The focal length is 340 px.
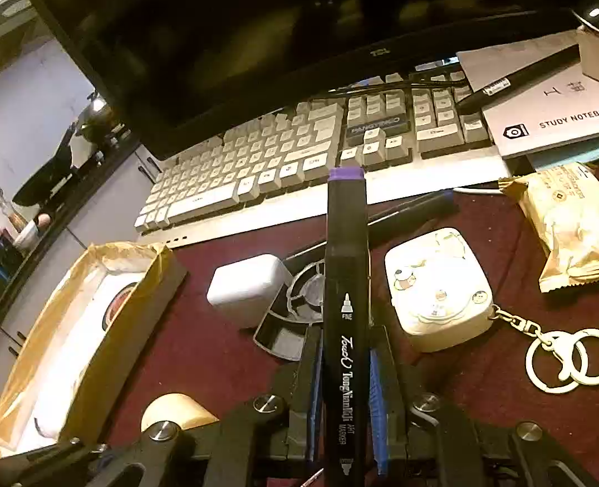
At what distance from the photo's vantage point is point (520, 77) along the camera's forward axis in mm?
186

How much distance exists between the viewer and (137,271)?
0.327 metres

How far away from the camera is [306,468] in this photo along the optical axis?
0.211 ft

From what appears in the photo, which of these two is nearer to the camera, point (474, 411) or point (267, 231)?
point (474, 411)

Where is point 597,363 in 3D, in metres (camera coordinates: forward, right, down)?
(0.090, 0.116, 0.048)

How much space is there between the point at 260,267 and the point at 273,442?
0.121m

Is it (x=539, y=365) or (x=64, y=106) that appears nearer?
(x=539, y=365)

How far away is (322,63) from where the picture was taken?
0.304 metres

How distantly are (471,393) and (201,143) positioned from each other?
402 millimetres

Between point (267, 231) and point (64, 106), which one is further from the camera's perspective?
point (64, 106)

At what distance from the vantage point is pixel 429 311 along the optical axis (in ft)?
0.444

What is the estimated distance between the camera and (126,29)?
30.1cm

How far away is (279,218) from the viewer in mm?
273

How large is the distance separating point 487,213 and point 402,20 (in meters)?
0.199

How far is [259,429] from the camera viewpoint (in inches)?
2.79

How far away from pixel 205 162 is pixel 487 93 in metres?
0.298

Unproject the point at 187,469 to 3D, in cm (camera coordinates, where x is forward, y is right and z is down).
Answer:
(6.4, -2.8, 5.1)

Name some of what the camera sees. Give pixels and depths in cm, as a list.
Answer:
- black art marker [346, 337]: 9.9 cm
- gold snack packet [580, 223]: 11.5 cm
- white keychain gadget [441, 290]: 14.0 cm
